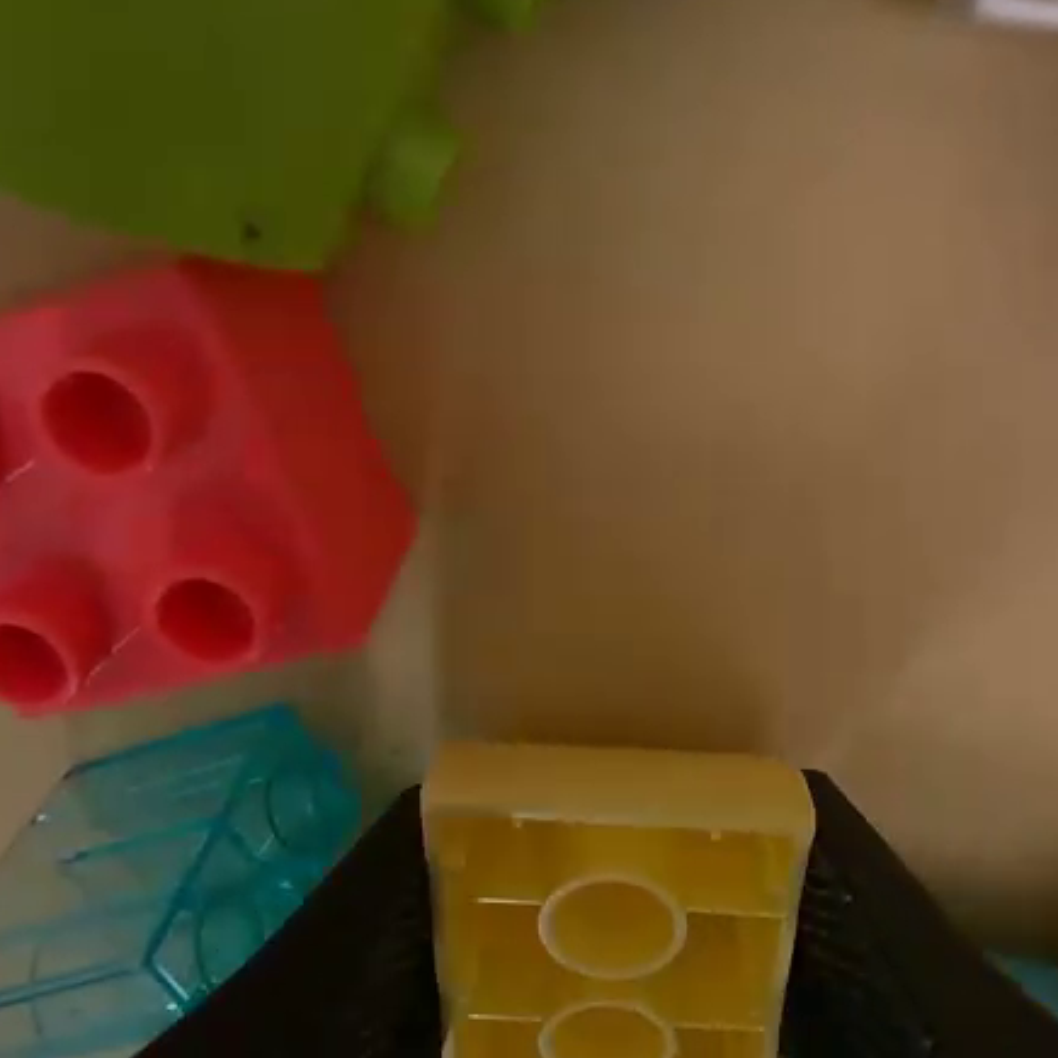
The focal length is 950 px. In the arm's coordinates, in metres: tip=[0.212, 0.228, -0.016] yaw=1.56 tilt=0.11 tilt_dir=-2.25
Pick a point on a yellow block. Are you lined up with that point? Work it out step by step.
Yellow block: pixel (615, 925)
Where the gripper would land: (620, 831)
Error right in the image: about 0.001 m
Error up in the image: about 0.000 m
Image right, in the arm's axes = (cos(yaw), sin(yaw)) = (cos(1.56), sin(1.56)) = (0.011, 1.000)
Image up, in the arm's axes = (-sin(yaw), cos(yaw)) = (-1.000, 0.011)
Move = error right * image right + error up * image up = 0.001 * (0.011, 1.000) + 0.000 * (-1.000, 0.011) = (0.000, 0.001) m
Target = tip + move = (0.212, 0.228) + (0.000, 0.001) = (0.212, 0.229) m
Distance to move = sqrt(0.000^2 + 0.001^2) = 0.001 m
Lined up (within 0.02 m)? 0.001 < 0.02, so yes
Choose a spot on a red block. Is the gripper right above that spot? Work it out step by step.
Red block: pixel (146, 479)
Where the gripper would land: (620, 831)
Error right in the image: about -0.033 m
Error up in the image: about 0.043 m
Image right, in the arm's axes = (cos(yaw), sin(yaw)) = (cos(1.56), sin(1.56)) = (0.011, 1.000)
Image up, in the arm's axes = (-sin(yaw), cos(yaw)) = (-1.000, 0.011)
Move = error right * image right + error up * image up = -0.033 * (0.011, 1.000) + 0.043 * (-1.000, 0.011) = (-0.043, -0.033) m
Target = tip + move = (0.212, 0.228) + (-0.043, -0.033) = (0.169, 0.195) m
Distance to move = sqrt((-0.043)^2 + (-0.033)^2) = 0.054 m
Lined up (within 0.02 m)? 0.054 >= 0.02, so no
